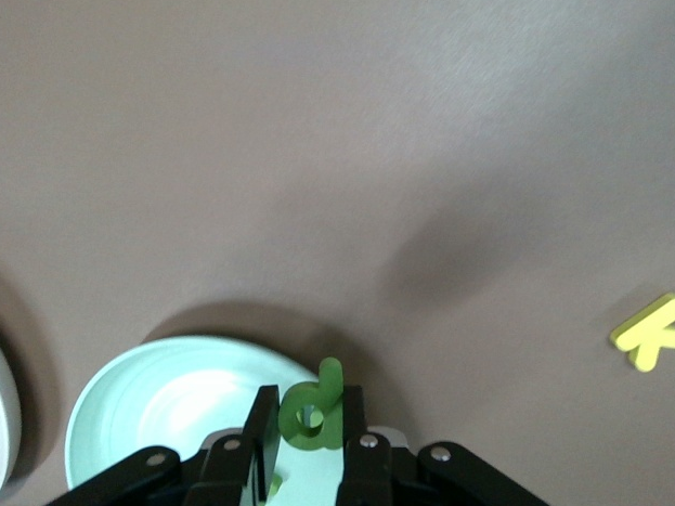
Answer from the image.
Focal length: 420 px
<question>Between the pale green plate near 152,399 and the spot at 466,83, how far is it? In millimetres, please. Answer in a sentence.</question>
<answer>As the crow flies, the spot at 466,83 to the pale green plate near 152,399 is 246 millimetres.</answer>
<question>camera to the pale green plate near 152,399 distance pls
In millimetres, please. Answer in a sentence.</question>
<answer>The distance between the camera and the pale green plate near 152,399 comes out to 252 millimetres.</answer>
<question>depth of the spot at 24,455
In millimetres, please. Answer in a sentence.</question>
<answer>The distance from the camera to the spot at 24,455 is 294 millimetres.</answer>
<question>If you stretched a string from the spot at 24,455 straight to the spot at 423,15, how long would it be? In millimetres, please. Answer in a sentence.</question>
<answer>The actual distance between the spot at 24,455 and the spot at 423,15 is close to 376 millimetres.</answer>
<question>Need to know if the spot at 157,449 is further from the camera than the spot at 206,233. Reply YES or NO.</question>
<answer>NO.</answer>
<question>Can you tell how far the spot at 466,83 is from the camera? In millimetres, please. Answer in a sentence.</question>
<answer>The spot at 466,83 lies at roughly 189 millimetres from the camera.</answer>
